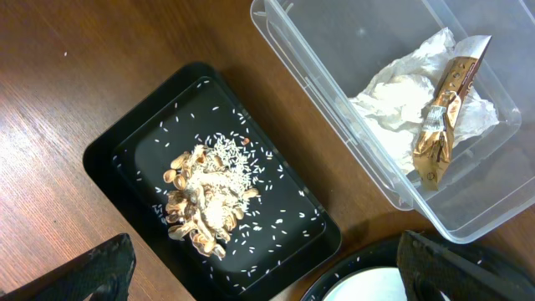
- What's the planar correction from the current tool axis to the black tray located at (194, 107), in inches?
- left 3.6 in / down 1.0 in
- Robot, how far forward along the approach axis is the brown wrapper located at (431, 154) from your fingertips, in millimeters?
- 199 mm
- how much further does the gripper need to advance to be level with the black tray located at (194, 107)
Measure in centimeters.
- 25.1 cm
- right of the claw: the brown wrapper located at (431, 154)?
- yes
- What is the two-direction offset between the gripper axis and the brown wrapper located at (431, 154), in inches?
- right 7.2 in / down 2.5 in
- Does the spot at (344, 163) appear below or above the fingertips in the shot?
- above
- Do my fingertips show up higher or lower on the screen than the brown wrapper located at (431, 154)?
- lower
